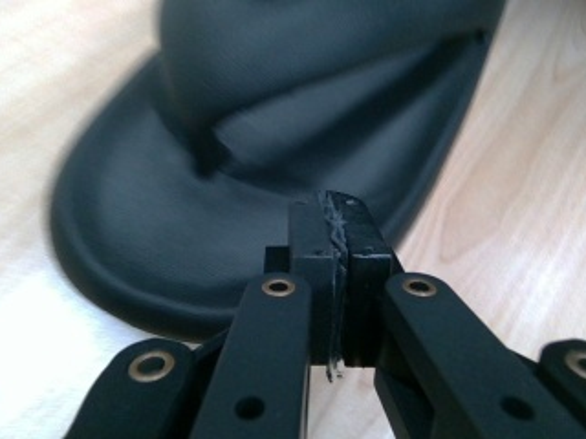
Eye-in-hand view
- In terms of distance to the camera, which is greater: the spot at (x=497, y=33) or the spot at (x=409, y=326)?
- the spot at (x=497, y=33)
- Guess how far the spot at (x=559, y=94) is from the lens.
- 20.5 cm
- How far from the camera would you say the spot at (x=257, y=394) is?
- 5.1 cm
- Would you say the spot at (x=341, y=392) lies more than 30 cm from where the camera is? Yes or no?
- no
- What is the true 3D distance from the spot at (x=46, y=308) to the spot at (x=400, y=350)?
- 11.1 cm
- Can you tell how far the spot at (x=400, y=350) is from the camera?
- 7.1 cm
- How far away from the viewer does the spot at (x=46, y=308) sit?
- 12.4 cm
